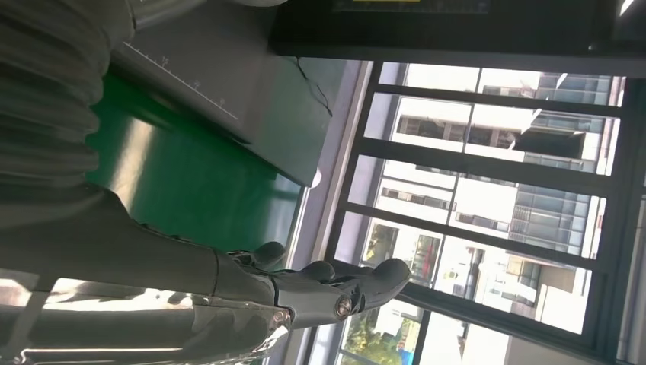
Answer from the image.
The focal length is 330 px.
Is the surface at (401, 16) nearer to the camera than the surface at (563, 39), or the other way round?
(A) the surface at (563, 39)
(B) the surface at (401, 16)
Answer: A
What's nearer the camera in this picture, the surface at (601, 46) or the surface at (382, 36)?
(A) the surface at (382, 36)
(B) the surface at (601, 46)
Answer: B
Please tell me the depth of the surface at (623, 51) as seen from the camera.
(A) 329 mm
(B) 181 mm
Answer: A
